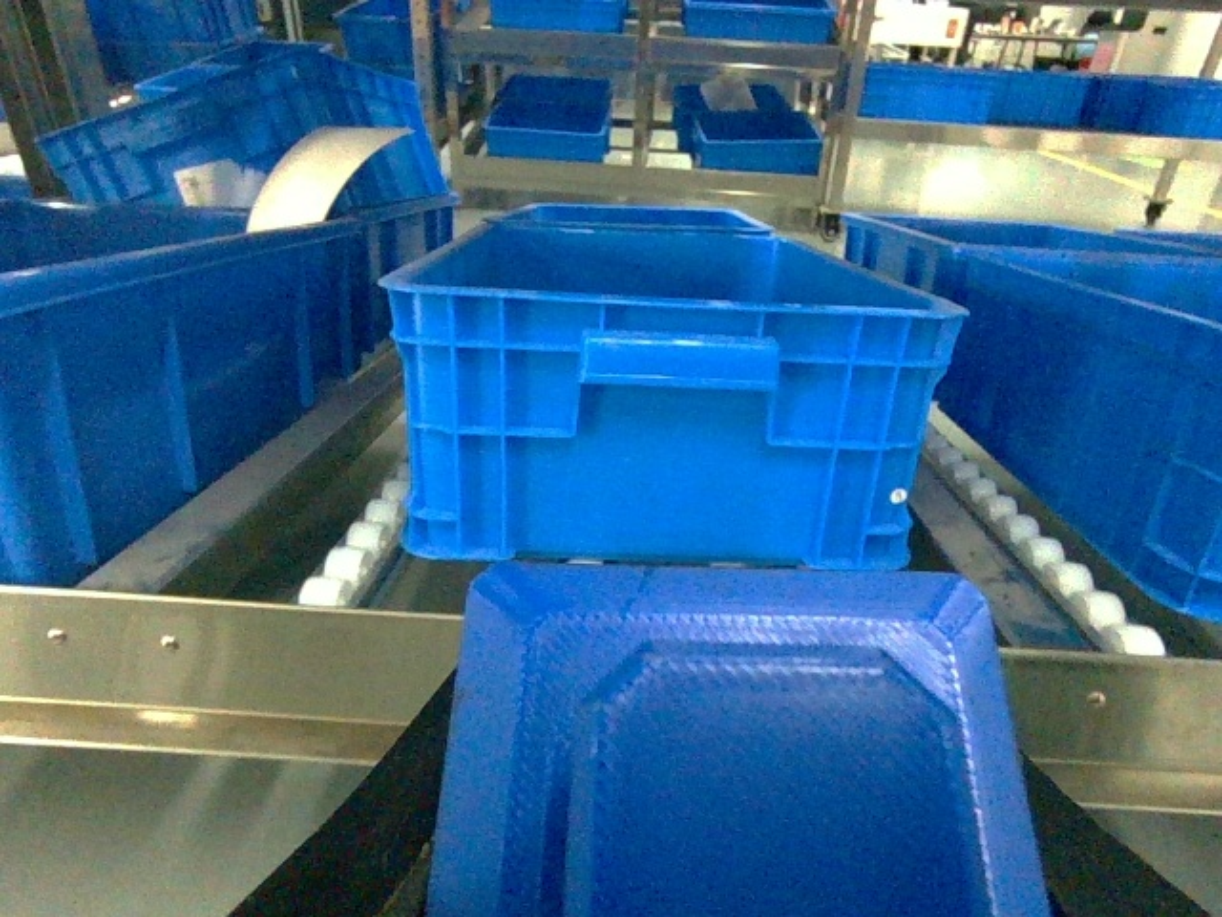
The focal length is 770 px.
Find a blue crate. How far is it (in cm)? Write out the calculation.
Position in the image: (592, 383)
Edge pixels: (408, 388), (929, 401)
Apparent size = sqrt((929 - 408)^2 + (401 - 388)^2) = 521 px
Real size: about 28.9 cm
Distance from the camera = focal length * real size / apparent size = 770 * 28.9 / 521 = 42.7 cm
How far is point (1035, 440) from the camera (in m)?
0.610
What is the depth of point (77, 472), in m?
0.394
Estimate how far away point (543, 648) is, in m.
0.066
